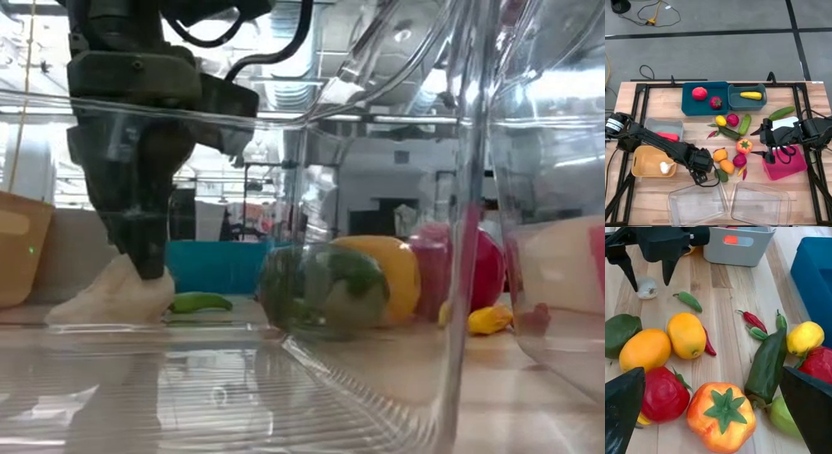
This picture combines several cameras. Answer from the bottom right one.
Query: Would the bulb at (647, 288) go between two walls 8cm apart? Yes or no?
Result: yes
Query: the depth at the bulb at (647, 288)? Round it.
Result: ~0.35m
